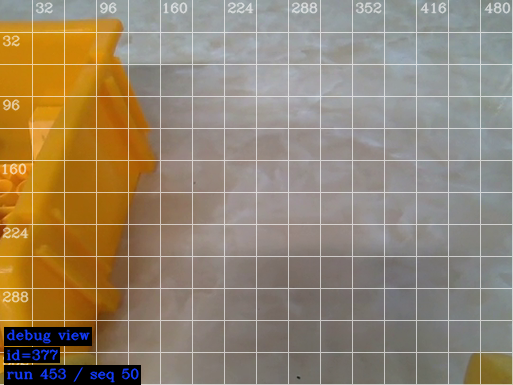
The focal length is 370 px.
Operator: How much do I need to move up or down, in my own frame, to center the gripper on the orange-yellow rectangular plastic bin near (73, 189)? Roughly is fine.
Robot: up by 1 inch
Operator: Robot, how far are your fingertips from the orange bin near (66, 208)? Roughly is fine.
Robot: ~4 inches
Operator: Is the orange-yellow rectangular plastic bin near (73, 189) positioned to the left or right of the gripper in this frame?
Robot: left
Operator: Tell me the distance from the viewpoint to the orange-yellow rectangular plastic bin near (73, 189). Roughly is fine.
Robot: ~6 inches
